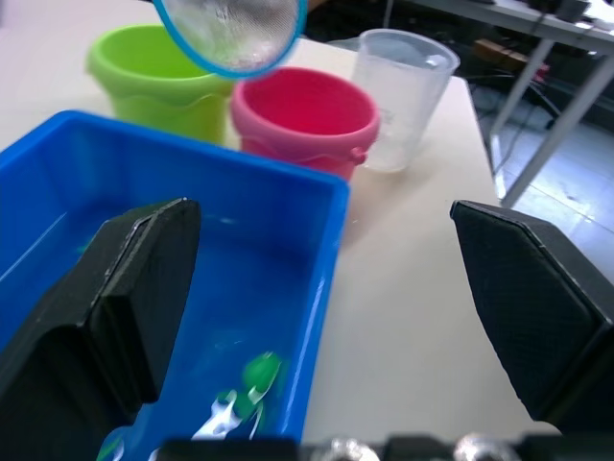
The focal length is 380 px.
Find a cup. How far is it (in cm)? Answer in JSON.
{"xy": [404, 67], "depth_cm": 31.5}
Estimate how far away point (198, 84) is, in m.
0.262
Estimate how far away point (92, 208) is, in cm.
26.4
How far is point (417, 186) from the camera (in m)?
0.385
